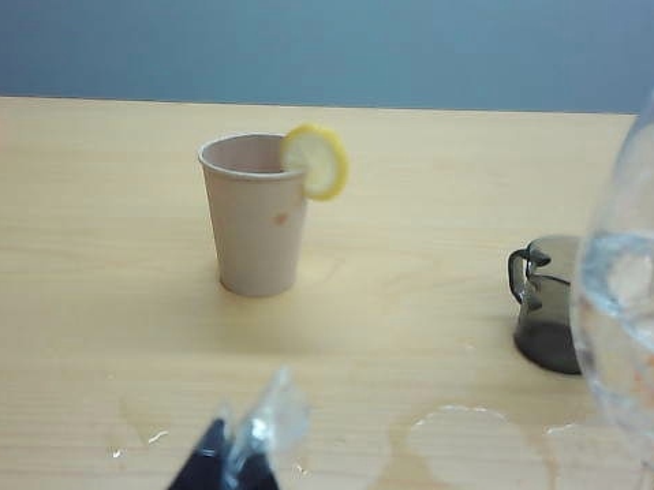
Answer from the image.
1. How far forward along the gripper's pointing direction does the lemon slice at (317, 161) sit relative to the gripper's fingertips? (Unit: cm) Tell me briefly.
26.5 cm.
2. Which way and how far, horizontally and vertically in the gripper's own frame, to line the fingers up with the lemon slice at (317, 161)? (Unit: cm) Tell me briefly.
You'd move 2.2 cm right and 7.9 cm down.
